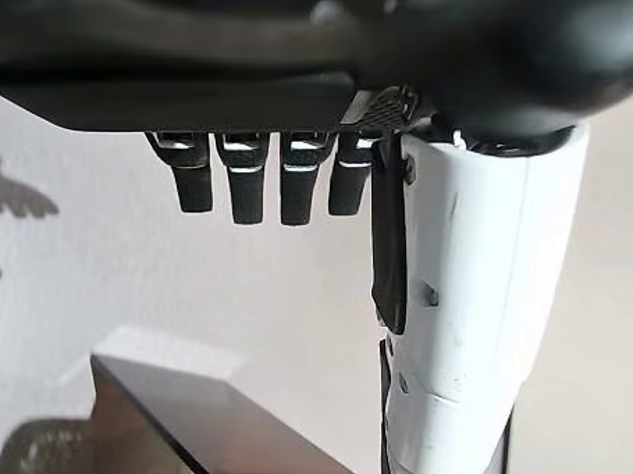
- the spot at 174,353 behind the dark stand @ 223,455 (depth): 248 millimeters
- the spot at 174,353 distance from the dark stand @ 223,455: 279 millimeters
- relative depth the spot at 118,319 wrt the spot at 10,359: 107 millimeters
